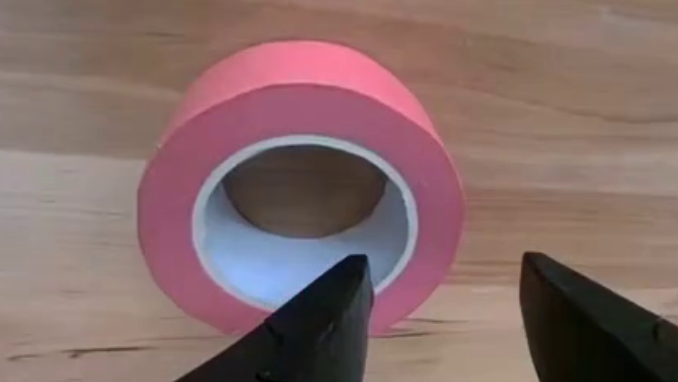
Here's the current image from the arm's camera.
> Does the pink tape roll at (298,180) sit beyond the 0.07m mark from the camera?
yes
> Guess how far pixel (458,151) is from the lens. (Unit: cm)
~12.5cm
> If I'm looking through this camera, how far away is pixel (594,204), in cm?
~13.5cm
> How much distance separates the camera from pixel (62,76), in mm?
~111mm
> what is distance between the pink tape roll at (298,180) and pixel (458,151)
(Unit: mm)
~39mm
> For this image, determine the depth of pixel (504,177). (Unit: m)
~0.129m
